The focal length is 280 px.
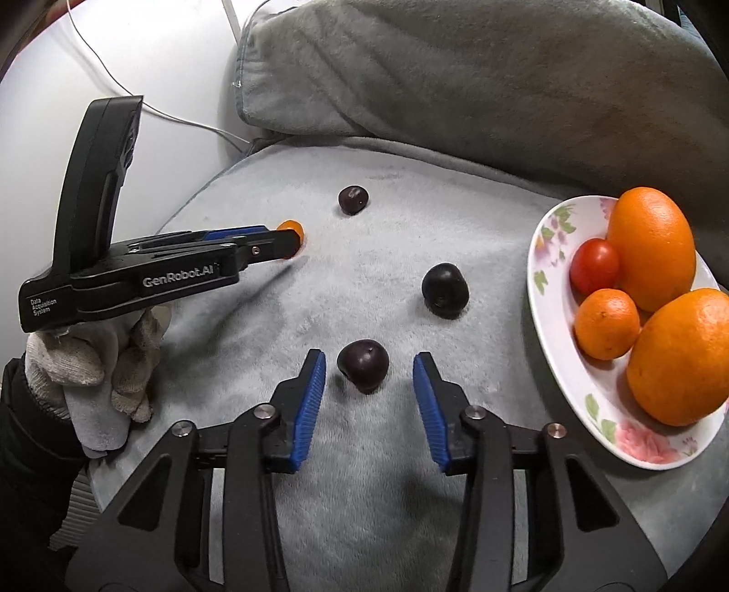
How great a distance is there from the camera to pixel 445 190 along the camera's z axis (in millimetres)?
217

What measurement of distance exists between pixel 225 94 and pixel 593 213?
453 millimetres

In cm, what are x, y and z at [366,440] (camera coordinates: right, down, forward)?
(0.0, 7.1, 11.7)

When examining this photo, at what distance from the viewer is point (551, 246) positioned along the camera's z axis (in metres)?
0.133

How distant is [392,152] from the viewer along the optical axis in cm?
27.6

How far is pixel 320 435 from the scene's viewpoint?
0.122 metres

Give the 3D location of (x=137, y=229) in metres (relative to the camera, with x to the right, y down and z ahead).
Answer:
(-0.304, -0.076, 0.274)

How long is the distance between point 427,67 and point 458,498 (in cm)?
28.4

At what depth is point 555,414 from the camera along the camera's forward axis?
102mm

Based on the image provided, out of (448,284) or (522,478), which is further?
(448,284)

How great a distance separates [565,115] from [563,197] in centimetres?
7.7

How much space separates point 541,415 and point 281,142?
16.06 inches

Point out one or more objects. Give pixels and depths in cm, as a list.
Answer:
- plate (554, 292): 12.1 cm

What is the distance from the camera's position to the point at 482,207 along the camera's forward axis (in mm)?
197

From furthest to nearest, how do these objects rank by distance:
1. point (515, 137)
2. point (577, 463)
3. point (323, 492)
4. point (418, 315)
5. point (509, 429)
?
point (515, 137)
point (418, 315)
point (323, 492)
point (509, 429)
point (577, 463)

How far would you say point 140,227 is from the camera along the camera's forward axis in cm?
27.8

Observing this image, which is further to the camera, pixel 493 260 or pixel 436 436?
pixel 493 260

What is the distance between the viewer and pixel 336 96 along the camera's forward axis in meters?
0.262
